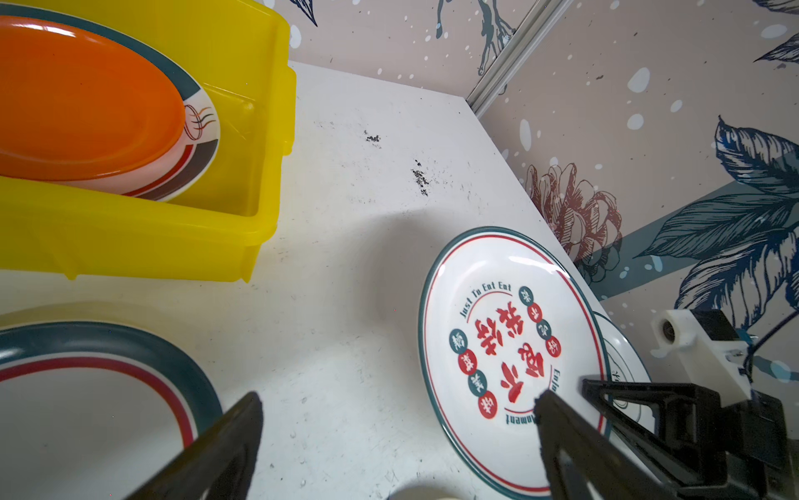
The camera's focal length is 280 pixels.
### Suppose another picture is butted against this photo's left edge. Is the teal-and-red-rimmed plate near column 86, row 390 nearer that shared border than the opposite edge?
[A] no
[B] yes
B

### Cutting the print down the middle and keeping only the left piece, would you still have most of the yellow plastic bin near column 129, row 242?
[A] no
[B] yes
B

### Suppose the image were accidentally flipped left-to-right. On which side of centre would the teal-and-red-rimmed plate near column 86, row 390 then be, right or left?
[A] right
[B] left
A

### If the orange plate near column 86, row 108 swapped spots with whatever lies at the centre of the frame, would the centre item head left or right?
[A] left
[B] right
A

